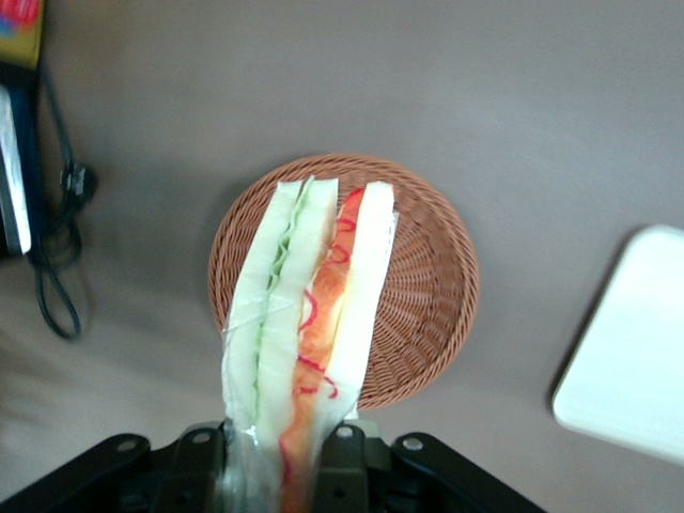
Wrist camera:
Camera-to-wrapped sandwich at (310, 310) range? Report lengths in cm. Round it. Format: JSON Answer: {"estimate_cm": 14}
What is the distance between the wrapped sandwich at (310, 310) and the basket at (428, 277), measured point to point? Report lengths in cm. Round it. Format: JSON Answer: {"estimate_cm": 36}
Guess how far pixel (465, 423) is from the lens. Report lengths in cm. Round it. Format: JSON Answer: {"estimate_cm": 54}
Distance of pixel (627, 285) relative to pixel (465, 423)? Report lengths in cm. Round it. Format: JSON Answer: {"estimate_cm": 26}
